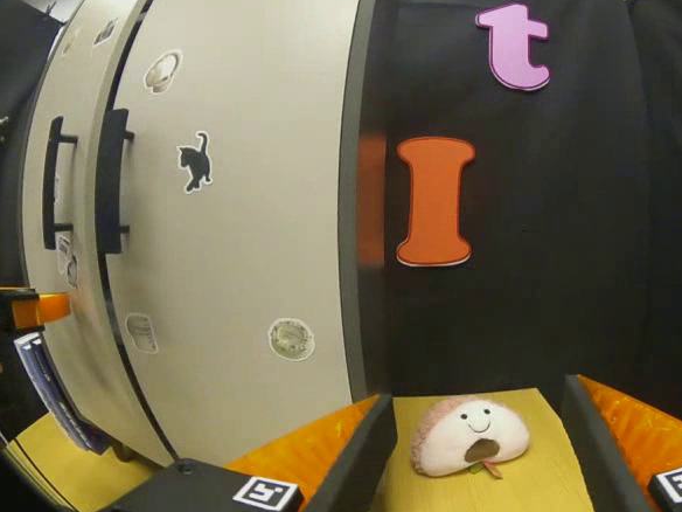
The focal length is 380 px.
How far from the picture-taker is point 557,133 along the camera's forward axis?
75.4 centimetres

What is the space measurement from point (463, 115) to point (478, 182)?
0.624 ft

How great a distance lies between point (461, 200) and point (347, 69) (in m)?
0.566

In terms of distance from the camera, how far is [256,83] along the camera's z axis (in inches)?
13.03

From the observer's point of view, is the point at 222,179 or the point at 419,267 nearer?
the point at 222,179

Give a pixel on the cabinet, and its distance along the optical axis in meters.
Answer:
(244,189), 0.347 meters

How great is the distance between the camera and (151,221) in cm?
35.1

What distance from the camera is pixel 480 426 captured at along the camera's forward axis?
1.787ft

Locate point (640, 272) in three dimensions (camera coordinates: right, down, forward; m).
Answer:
(0.775, 0.066, 0.753)

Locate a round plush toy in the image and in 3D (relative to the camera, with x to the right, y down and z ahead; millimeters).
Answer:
[470,436], at (190, 351, 540)

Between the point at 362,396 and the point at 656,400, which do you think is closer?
the point at 362,396

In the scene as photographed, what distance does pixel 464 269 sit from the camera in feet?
2.755

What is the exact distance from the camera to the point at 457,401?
0.601m

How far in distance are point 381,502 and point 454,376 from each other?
0.466 m

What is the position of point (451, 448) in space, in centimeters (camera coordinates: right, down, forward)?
(15.6, 37.2, 53.9)

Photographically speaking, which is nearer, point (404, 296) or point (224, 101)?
point (224, 101)

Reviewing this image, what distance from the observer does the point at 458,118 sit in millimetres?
790

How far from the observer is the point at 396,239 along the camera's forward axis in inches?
33.35

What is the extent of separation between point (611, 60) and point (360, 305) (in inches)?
39.53
